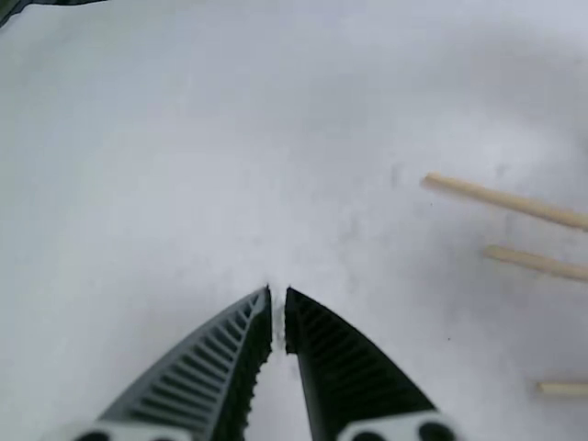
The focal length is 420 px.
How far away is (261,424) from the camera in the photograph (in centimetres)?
17.7

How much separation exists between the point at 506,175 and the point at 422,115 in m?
0.06

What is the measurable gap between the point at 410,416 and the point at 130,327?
0.530 ft

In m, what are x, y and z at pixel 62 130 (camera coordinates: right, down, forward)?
(-0.150, -0.057, 0.282)

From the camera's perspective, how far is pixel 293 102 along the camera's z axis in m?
0.25

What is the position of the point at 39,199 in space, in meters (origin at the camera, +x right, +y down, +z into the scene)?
(-0.150, -0.010, 0.258)

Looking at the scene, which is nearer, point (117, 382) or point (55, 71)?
point (117, 382)

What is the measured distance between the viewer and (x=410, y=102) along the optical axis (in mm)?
238

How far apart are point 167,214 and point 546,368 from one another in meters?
0.19

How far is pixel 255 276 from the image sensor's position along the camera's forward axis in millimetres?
207

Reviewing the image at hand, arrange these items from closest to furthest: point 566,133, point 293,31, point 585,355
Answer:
point 585,355 → point 566,133 → point 293,31

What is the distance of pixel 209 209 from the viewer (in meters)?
0.23

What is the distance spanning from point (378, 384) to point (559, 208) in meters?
0.16

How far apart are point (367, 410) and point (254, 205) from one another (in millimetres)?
153

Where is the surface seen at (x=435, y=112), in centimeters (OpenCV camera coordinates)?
(8.3, -5.7, 23.2)

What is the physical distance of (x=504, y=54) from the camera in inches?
9.50

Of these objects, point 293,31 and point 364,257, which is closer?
point 364,257

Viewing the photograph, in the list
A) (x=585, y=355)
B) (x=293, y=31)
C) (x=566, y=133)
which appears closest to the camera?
(x=585, y=355)

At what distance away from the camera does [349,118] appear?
0.790 ft

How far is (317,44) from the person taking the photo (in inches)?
10.75

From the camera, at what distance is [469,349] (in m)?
0.17

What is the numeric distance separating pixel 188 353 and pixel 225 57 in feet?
0.76

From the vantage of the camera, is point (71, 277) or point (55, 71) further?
point (55, 71)
